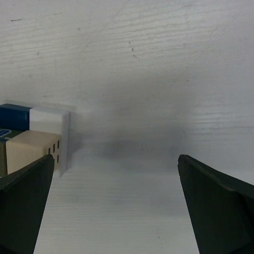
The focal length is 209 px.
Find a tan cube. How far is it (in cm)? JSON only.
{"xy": [25, 153], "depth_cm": 14.7}
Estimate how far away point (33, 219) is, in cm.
11.1
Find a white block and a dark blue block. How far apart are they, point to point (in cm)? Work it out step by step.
White block: pixel (50, 121), depth ~ 16.9 cm
Dark blue block: pixel (13, 115), depth ~ 17.1 cm
Offset across the image ~ 3.2 cm
Depth offset = 17.1 - 16.9 = 0.2 cm
Straight-line distance = sqrt(offset across the image**2 + depth offset**2) = sqrt(3.2**2 + 0.2**2) = 3.2 cm
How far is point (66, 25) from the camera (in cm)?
15.7
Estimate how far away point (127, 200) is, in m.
0.194
